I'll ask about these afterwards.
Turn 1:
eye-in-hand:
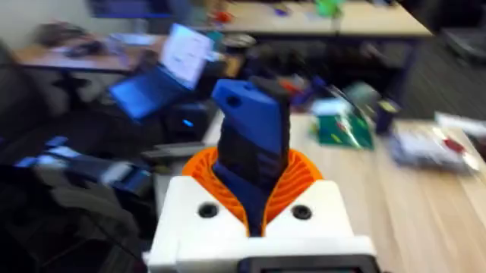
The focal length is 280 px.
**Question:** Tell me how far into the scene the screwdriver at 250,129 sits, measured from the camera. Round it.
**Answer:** 16 cm, roughly.

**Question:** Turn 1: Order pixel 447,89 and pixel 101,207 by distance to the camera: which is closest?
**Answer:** It's pixel 101,207.

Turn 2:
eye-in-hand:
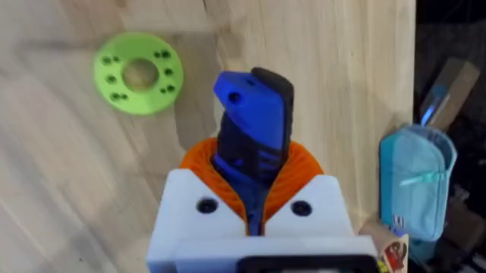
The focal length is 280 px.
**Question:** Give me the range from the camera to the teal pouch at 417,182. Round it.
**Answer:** The teal pouch at 417,182 sits about 45 cm away.

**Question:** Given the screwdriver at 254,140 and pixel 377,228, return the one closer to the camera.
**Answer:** The screwdriver at 254,140, it seems.

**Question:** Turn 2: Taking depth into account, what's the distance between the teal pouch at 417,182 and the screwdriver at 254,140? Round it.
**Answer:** Roughly 40 cm in a straight line.

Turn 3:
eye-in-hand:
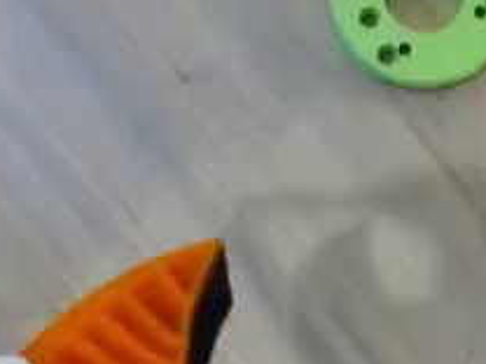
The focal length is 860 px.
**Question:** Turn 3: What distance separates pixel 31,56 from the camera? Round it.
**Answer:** Estimated at 45 cm.

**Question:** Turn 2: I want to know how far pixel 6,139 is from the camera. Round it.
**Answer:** Somewhere near 28 cm.

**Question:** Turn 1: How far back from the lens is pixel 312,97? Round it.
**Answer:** That's 110 cm.

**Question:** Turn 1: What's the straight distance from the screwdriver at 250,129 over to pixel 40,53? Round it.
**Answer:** My estimate is 225 cm.

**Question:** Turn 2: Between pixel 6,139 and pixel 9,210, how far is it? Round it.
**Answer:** ~8 cm

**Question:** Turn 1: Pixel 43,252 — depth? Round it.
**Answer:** Its depth is about 153 cm.

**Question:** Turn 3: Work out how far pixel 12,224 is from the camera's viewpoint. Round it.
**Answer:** About 46 cm from the camera.

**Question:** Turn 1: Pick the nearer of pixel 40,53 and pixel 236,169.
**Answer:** Pixel 236,169 is the nearer one.

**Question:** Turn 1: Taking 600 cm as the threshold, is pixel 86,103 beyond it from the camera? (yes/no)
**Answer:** No

